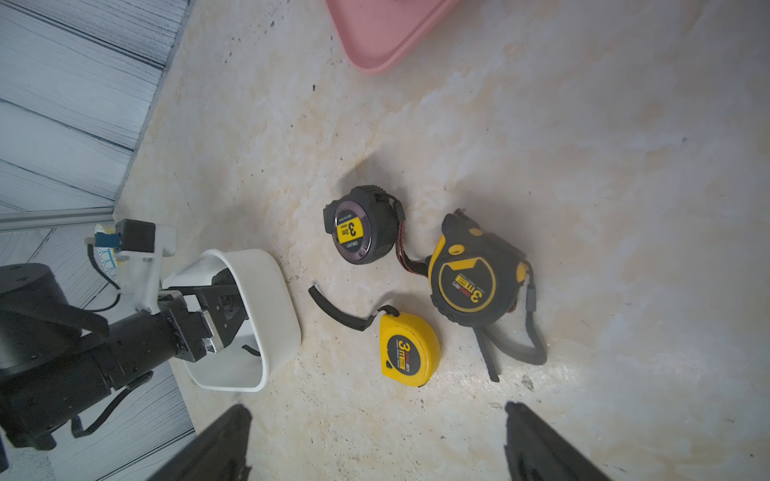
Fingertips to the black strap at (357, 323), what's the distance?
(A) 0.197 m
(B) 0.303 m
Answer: (A) 0.197 m
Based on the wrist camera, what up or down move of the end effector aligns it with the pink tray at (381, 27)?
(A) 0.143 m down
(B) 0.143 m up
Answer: (B) 0.143 m up
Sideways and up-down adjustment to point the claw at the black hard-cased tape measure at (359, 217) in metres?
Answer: 0.018 m left / 0.016 m up
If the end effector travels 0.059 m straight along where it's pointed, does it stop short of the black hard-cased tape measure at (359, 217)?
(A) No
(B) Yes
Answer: (B) Yes
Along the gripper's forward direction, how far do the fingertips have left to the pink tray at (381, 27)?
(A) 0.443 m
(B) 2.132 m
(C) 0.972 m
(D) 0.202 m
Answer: (D) 0.202 m
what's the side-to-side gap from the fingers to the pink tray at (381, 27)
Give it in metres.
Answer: 0.001 m left
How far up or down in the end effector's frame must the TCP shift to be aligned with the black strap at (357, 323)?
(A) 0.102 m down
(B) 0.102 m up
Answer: (A) 0.102 m down
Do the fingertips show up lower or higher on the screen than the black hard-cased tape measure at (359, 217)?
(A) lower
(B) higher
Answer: (A) lower
